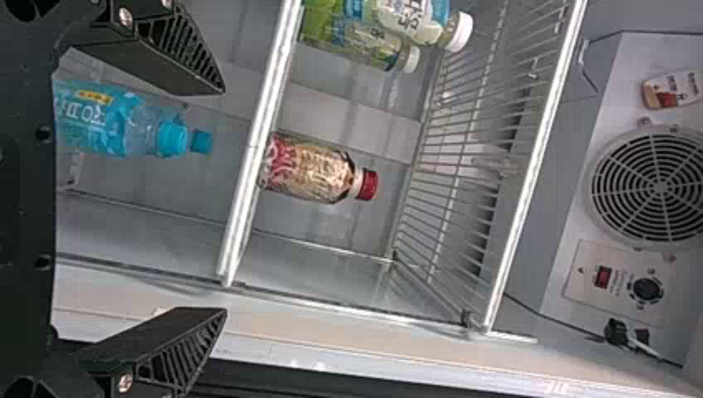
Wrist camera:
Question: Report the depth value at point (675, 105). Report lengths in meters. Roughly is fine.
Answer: 0.51 meters or so.

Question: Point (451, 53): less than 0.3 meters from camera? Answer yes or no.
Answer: No.

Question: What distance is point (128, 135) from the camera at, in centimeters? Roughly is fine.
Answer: Looks like 33 centimeters.

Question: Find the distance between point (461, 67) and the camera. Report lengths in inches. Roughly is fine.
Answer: 24 inches.

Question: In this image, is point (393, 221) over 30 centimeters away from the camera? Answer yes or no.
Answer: Yes.

